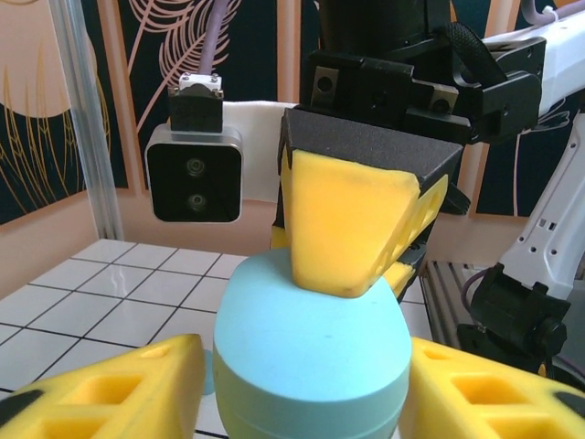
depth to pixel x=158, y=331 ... 53.4 cm
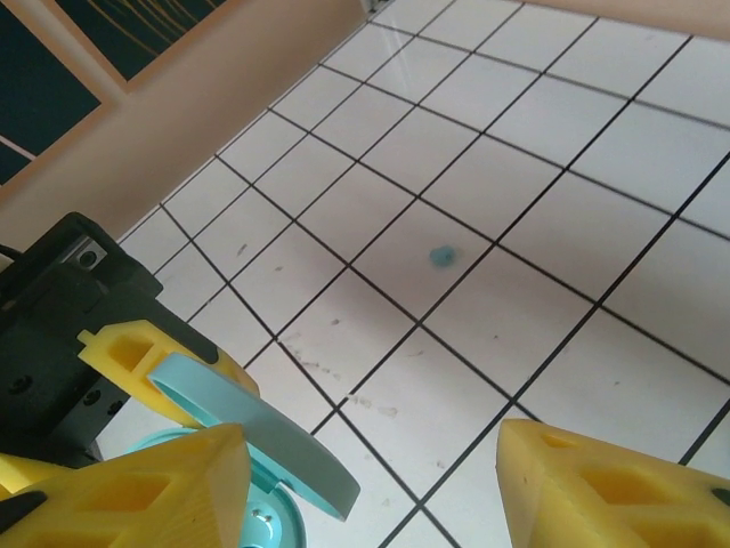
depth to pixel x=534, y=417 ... 32.1 cm
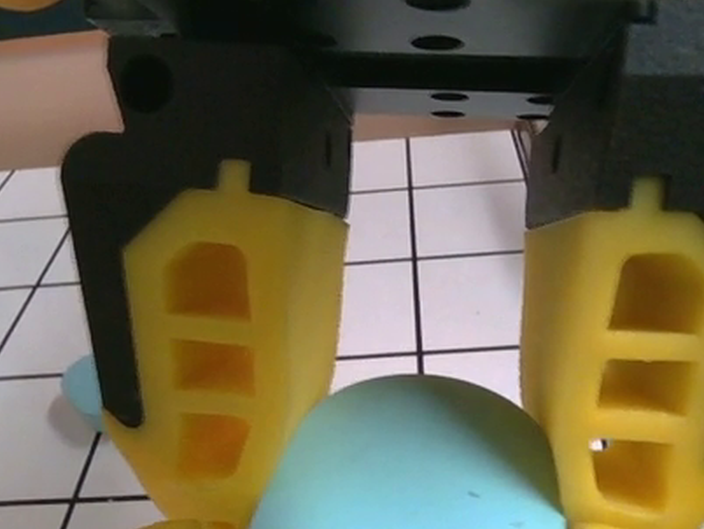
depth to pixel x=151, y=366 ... 8.8 cm
